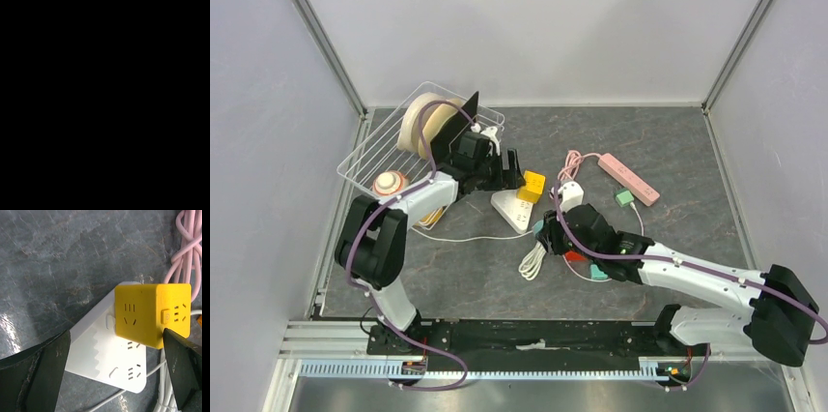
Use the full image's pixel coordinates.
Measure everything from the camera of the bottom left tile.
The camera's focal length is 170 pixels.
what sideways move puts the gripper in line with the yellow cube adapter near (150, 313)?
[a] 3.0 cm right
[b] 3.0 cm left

[a]

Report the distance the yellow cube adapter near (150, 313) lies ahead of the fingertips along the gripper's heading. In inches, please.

0.6 in

